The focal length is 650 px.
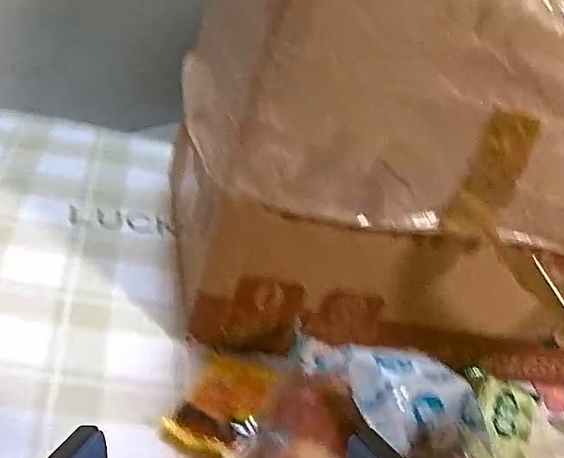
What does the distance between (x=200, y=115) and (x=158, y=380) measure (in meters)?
0.137

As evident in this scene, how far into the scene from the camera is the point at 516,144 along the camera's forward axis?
11.50 inches

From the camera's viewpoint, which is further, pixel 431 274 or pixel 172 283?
pixel 172 283

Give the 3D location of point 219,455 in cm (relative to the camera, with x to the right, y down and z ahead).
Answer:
(-2.7, 9.9, 27.5)

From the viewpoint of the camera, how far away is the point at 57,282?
0.348m

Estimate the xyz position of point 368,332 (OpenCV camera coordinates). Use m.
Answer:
(0.047, 0.055, 0.347)

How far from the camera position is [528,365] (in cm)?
38.6

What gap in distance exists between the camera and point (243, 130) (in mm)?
276

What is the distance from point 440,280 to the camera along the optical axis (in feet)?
1.094

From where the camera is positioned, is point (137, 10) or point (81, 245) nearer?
point (81, 245)

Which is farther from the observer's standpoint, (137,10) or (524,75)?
(137,10)

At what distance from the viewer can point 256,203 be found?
293 millimetres

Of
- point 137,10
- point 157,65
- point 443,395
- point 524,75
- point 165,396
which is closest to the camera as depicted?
point 443,395

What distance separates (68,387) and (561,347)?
0.291 metres

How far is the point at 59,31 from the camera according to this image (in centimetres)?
127.1

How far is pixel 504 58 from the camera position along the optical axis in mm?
267

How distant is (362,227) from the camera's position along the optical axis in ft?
1.007

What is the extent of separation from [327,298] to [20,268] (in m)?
0.171

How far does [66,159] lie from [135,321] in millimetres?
178

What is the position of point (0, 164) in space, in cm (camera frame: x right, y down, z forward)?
(-19.8, -4.9, 43.5)

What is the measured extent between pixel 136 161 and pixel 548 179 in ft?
1.007

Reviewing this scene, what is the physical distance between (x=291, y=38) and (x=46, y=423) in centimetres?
19.5

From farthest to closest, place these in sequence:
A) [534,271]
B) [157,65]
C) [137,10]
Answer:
[157,65] → [137,10] → [534,271]
